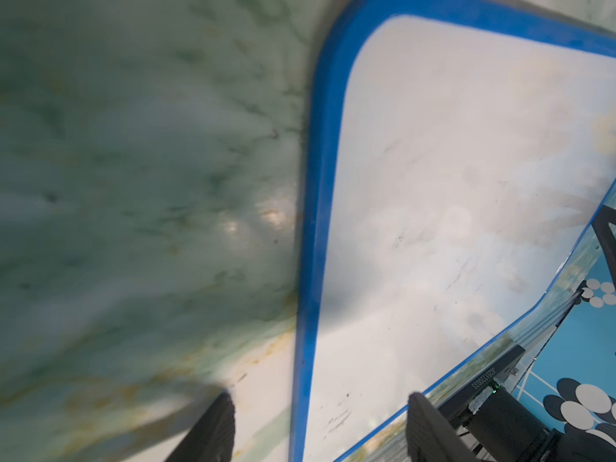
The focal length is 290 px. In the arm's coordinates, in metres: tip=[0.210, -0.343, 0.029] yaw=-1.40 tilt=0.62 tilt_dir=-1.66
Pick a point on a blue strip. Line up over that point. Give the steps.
Blue strip: at (321, 154)
Where the gripper would land: (289, 370)
Offset right in the image ~ 0.012 m
Offset up in the image ~ 0.073 m
Image right, in the arm's axes = (cos(yaw), sin(yaw)) = (cos(-1.40), sin(-1.40)) = (0.170, -0.985)
Image up, in the arm's axes = (-sin(yaw), cos(yaw)) = (0.985, 0.170)
Move = offset right * image right + offset up * image up = 0.012 * (0.170, -0.985) + 0.073 * (0.985, 0.170) = (0.074, 0.001) m
Goal = tip + move = (0.210, -0.343) + (0.074, 0.001) = (0.284, -0.342) m
Distance to move = sqrt(0.074**2 + 0.001**2) = 0.074 m
Already lined up (within 0.02 m)? 0.074 >= 0.02, so no
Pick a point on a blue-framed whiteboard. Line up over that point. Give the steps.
Blue-framed whiteboard: at (483, 112)
Where the gripper would land: (289, 370)
Offset right in the image ~ 0.072 m
Offset up in the image ~ 0.074 m
Image right, in the arm's axes = (cos(yaw), sin(yaw)) = (cos(-1.40), sin(-1.40)) = (0.170, -0.985)
Image up, in the arm's axes = (-sin(yaw), cos(yaw)) = (0.985, 0.170)
Move = offset right * image right + offset up * image up = 0.072 * (0.170, -0.985) + 0.074 * (0.985, 0.170) = (0.085, -0.058) m
Goal = tip + move = (0.210, -0.343) + (0.085, -0.058) = (0.295, -0.401) m
Distance to move = sqrt(0.085**2 + (-0.058)**2) = 0.103 m
Already lined up (within 0.02 m)? 0.103 >= 0.02, so no
